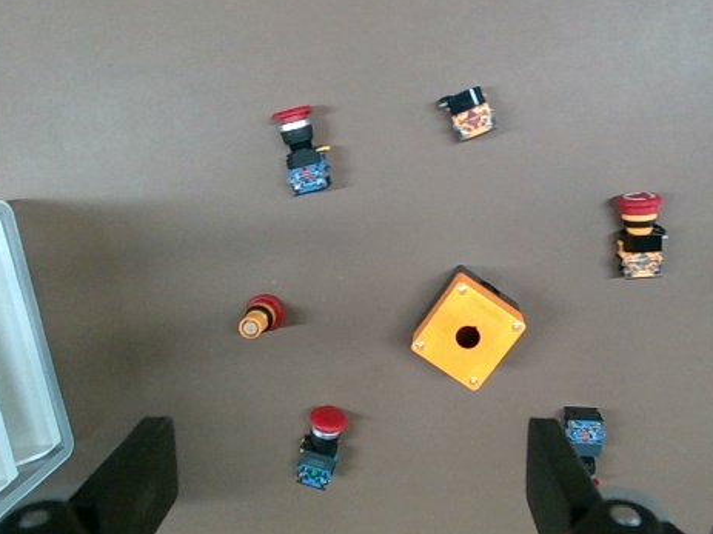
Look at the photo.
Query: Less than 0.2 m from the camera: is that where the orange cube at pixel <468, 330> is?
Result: no
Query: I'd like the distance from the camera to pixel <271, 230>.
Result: approximately 0.593 m
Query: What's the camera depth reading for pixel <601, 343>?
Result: approximately 0.569 m
